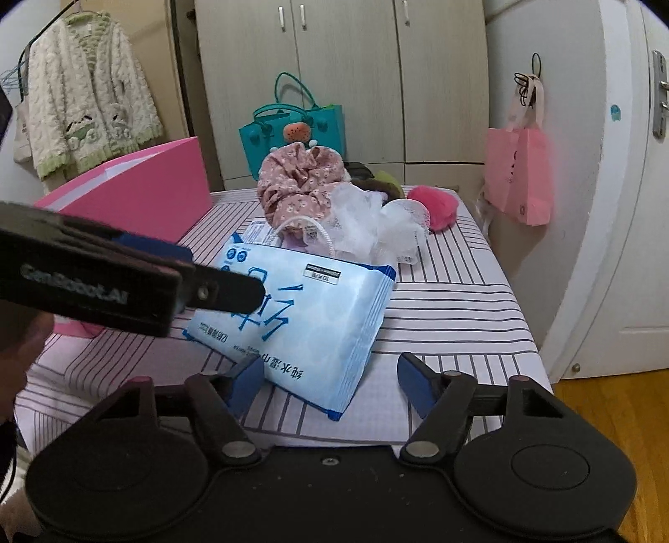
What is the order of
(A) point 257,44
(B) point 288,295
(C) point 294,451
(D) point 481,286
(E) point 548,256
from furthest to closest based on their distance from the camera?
(A) point 257,44 → (E) point 548,256 → (D) point 481,286 → (B) point 288,295 → (C) point 294,451

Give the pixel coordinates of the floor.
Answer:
(606, 418)

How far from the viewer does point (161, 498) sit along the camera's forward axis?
40 millimetres

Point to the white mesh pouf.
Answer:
(368, 221)

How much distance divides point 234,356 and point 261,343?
0.020m

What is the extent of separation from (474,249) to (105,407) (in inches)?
11.44

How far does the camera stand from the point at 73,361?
18.2 centimetres

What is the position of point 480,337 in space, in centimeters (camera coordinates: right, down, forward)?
(9.6, 3.1, 18.1)

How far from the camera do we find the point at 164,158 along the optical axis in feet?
0.963

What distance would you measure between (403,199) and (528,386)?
0.580 feet

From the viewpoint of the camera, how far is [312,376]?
0.150 metres

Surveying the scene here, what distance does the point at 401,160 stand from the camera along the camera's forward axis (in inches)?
41.08

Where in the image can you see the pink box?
(146, 187)

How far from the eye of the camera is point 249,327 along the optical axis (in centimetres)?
17.3

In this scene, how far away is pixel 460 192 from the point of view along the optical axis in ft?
3.635

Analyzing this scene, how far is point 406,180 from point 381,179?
0.869m

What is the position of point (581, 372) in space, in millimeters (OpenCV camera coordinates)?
(828, 274, 747)

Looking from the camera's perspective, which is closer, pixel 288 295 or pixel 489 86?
pixel 288 295

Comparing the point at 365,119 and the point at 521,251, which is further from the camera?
the point at 365,119

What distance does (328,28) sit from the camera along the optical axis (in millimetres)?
757
